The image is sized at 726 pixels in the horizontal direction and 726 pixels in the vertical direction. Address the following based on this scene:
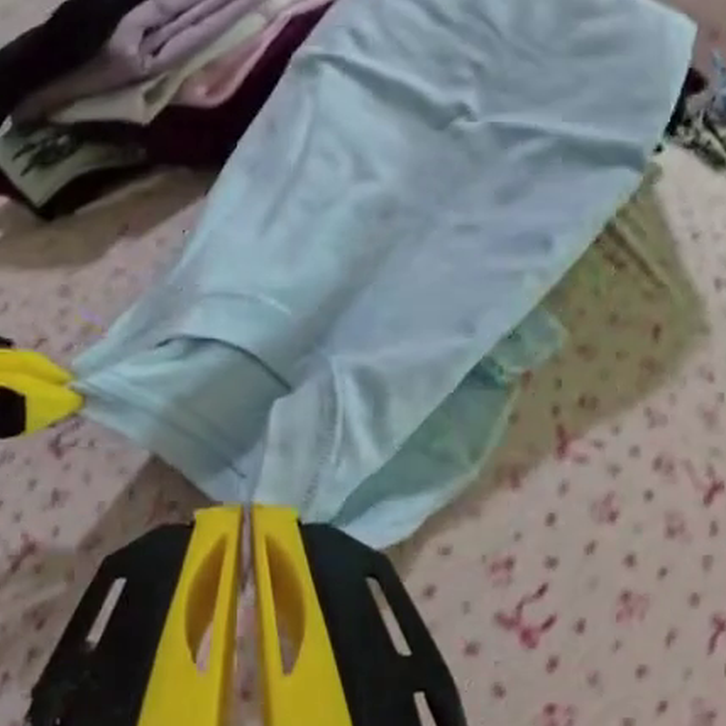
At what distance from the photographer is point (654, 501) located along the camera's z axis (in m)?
0.255

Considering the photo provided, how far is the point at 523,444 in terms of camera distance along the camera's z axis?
28.3 centimetres

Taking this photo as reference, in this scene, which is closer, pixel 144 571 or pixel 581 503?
pixel 144 571

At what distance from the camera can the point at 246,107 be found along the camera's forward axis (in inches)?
21.90

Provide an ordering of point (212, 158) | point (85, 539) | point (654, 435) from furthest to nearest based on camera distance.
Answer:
1. point (212, 158)
2. point (654, 435)
3. point (85, 539)

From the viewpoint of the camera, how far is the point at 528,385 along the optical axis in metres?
0.315

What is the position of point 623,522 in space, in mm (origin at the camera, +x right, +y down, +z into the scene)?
(153, 77, 246)

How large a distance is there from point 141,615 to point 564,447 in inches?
10.55

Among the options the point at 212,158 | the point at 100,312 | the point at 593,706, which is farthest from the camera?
the point at 212,158

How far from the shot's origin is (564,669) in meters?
0.191

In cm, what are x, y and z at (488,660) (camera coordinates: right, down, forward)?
(6.6, 13.2, 19.2)

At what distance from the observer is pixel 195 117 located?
0.525 m

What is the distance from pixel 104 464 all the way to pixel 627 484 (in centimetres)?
33.1

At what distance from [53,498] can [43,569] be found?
5.3cm

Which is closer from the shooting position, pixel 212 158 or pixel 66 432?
pixel 66 432

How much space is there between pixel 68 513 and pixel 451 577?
23.7 centimetres

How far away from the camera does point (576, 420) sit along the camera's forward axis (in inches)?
11.64

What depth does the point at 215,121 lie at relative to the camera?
535 mm

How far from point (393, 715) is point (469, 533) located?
0.192m

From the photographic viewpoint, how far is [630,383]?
0.319m

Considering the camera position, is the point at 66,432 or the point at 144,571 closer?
the point at 144,571

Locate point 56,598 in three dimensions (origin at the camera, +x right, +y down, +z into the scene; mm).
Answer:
(-176, 128, 209)

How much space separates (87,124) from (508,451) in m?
0.657
